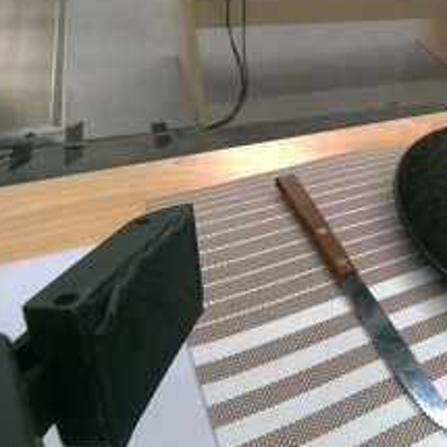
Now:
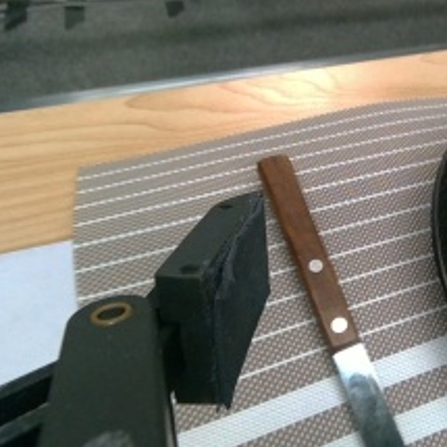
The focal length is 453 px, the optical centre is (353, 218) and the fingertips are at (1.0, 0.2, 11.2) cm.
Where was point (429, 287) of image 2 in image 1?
[404, 244]
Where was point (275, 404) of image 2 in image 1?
[300, 314]
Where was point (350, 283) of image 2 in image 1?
[346, 246]
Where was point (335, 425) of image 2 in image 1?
[347, 322]
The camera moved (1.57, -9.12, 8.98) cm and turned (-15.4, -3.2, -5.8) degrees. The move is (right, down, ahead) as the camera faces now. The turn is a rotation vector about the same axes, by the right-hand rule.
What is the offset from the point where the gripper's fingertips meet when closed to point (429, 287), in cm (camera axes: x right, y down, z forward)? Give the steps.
Match in image 1: (404, 244)
Lens distortion: small
Corrected for the turn = (404, 244) rotated by (15.4, 3.2, 5.8) degrees = (434, 127)
Shift in y = 127 − 287 = -160 px
Pixels from centre = 127 − 218 = -91 px
Depth = (focal length × move down − pixels from centre × move ahead) / shift = (453 × (-9.12) − (-91) × 8.98) / (-160) = (-4131.36 − (-817.18)) / (-160) = -3314.18 / (-160) = 20.7 cm
Right of the camera = (x − centre x) × depth / focal length = (429 − 353) × 20.7 / 453 = 3.5 cm
Down from the camera = (y − centre y) × depth / focal length = (287 − 218) × 20.7 / 453 = 3.2 cm
From the fingertips = (right, down, depth) − fingertips = (3.5, 3.2, 20.7) − (1.0, 0.2, 11.2) = (2.5, 3.0, 9.5) cm
Between the fingers? no
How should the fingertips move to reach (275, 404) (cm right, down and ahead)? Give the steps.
Match in image 1: (300, 314)
Lens distortion: small
Corrected for the turn = (300, 314) rotated by (15.4, 3.2, 5.8) degrees = (323, 186)
Shift in y = 186 − 404 = -218 px
Pixels from centre = 186 − 218 = -32 px
Depth = (focal length × move down − pixels from centre × move ahead) / shift = (453 × (-9.12) − (-32) × 8.98) / (-218) = (-4131.36 − (-287.36)) / (-218) = -3844 / (-218) = 17.6 cm
Right of the camera = (x − centre x) × depth / focal length = (275 − 353) × 17.6 / 453 = -3.0 cm
Down from the camera = (y − centre y) × depth / focal length = (404 − 218) × 17.6 / 453 = 7.2 cm
From the fingertips = (right, down, depth) − fingertips = (-3.0, 7.2, 17.6) − (1.0, 0.2, 11.2) = (-4.0, 7.0, 6.4) cm
Between the fingers? no
